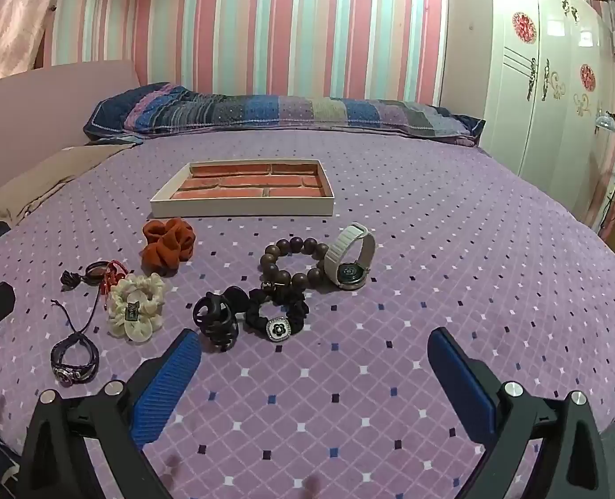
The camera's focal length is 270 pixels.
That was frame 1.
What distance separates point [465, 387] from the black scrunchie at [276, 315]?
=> 22.5cm
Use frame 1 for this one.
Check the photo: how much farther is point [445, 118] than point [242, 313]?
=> 108.6cm
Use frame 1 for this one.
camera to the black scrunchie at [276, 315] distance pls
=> 27.8cm
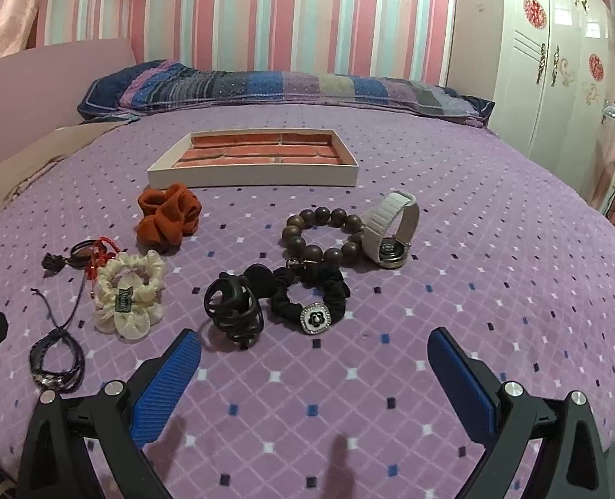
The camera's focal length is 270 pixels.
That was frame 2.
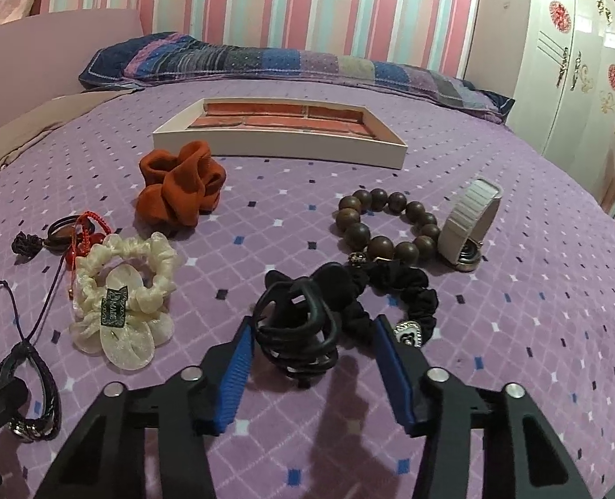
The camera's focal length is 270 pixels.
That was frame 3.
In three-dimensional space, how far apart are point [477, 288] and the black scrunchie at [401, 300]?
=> 7.3cm
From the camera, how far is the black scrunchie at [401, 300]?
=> 16.7cm
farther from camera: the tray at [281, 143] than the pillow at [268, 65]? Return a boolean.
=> False
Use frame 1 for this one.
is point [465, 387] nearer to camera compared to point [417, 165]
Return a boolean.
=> True
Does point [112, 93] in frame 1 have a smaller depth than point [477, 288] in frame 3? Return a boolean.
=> False
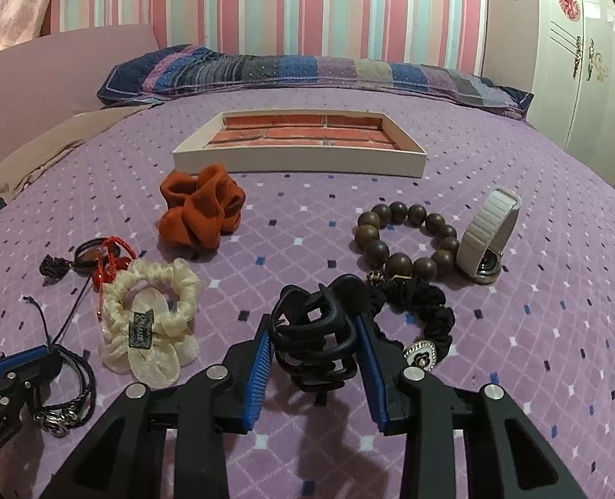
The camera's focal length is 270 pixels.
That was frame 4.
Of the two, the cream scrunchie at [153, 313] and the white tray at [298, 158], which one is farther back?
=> The white tray
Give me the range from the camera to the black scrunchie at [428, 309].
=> 15.4cm
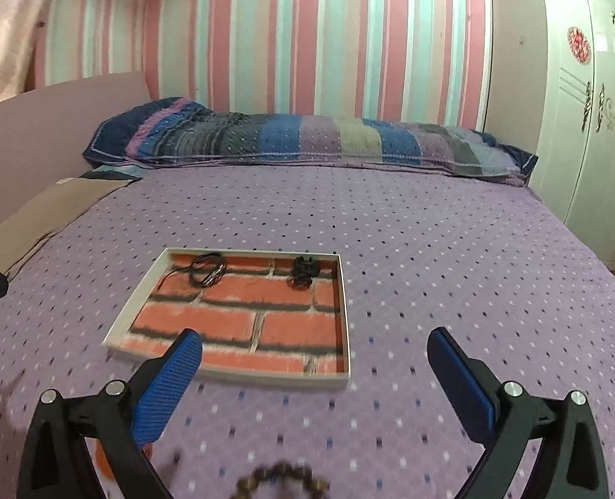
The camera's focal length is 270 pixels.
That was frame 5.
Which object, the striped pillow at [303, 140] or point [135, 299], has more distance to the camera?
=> The striped pillow at [303, 140]
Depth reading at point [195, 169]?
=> 101.2cm
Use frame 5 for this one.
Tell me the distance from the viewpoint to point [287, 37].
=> 127.3cm
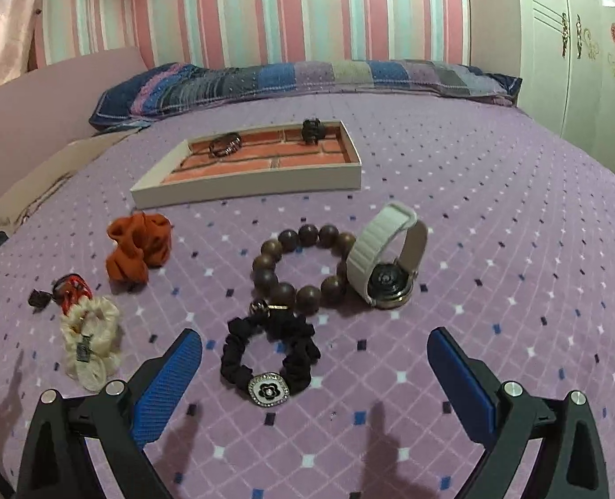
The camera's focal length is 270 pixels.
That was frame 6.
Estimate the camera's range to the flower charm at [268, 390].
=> 14.3cm
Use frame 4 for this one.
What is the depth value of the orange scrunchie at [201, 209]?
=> 18.7cm
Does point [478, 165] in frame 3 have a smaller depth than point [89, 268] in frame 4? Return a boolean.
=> False
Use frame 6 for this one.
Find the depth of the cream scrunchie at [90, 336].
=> 17.0cm
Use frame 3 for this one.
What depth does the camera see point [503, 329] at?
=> 15.4cm
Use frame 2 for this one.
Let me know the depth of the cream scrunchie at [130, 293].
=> 19.6cm
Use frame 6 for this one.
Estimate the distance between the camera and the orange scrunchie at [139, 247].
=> 21.7cm
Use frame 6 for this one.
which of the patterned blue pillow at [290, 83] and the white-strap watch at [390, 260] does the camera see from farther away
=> The patterned blue pillow
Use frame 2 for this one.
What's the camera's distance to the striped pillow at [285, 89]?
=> 108.0cm
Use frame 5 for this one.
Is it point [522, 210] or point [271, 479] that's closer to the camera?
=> Point [271, 479]
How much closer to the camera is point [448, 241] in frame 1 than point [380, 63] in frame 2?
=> 109.0cm
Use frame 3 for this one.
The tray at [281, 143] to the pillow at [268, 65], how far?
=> 92.4cm
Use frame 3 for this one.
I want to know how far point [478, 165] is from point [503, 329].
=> 41.0cm
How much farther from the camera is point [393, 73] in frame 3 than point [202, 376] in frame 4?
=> 93.9cm
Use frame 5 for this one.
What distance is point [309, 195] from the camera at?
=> 78.0cm
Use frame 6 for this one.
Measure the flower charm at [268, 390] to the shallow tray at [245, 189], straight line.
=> 26.2cm
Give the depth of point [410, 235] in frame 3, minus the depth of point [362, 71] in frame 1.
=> -136.7cm
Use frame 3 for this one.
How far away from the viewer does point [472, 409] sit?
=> 5.9cm
